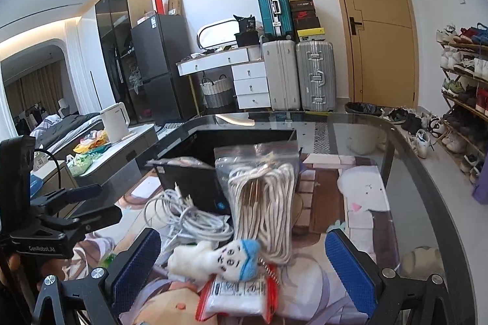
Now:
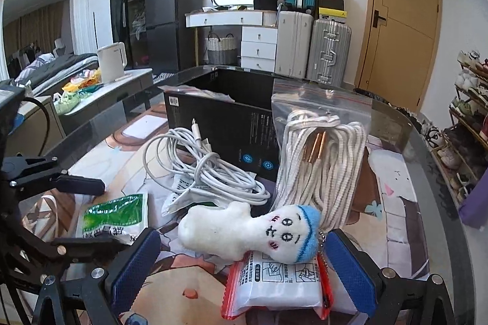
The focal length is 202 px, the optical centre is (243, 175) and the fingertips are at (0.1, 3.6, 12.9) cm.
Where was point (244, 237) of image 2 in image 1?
[205, 264]
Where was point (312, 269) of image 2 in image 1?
[258, 286]
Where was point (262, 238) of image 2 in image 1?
[215, 264]
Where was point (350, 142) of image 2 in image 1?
[279, 184]
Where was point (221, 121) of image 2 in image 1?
[194, 181]
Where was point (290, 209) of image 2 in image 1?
[235, 243]
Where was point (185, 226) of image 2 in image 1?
[171, 260]
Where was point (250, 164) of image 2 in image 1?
[223, 209]
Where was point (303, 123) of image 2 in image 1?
[238, 178]
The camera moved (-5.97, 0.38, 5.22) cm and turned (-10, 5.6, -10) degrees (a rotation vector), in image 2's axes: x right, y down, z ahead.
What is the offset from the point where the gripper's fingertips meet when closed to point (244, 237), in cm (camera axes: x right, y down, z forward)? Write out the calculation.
Match in image 1: (205, 264)
Lens distortion: too large to triangulate
Depth ≈ 11.6 cm
Right of the camera = (x − centre x) × depth ÷ focal length = (244 − 243) × 11.6 ÷ 202 = 0.1 cm
Down from the camera = (y − centre y) × depth ÷ focal length = (237 − 175) × 11.6 ÷ 202 = 3.6 cm
From the fingertips = (right, down, depth) − fingertips = (0.1, 3.6, 11.6) − (0.1, 3.6, 12.9) = (0.0, 0.0, -1.3) cm
If I closed now, would that point be between the fingertips? yes
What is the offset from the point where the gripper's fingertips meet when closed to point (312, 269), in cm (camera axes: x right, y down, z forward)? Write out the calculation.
Match in image 1: (258, 286)
Lens distortion: too large to triangulate
Depth ≈ 11.2 cm
Right of the camera ≈ 4.4 cm
Down from the camera ≈ 6.0 cm
From the fingertips = (right, down, depth) − fingertips = (4.4, 6.0, 11.2) − (0.1, 3.6, 12.9) = (4.3, 2.4, -1.7) cm
If I closed now, would that point be between the fingertips? no
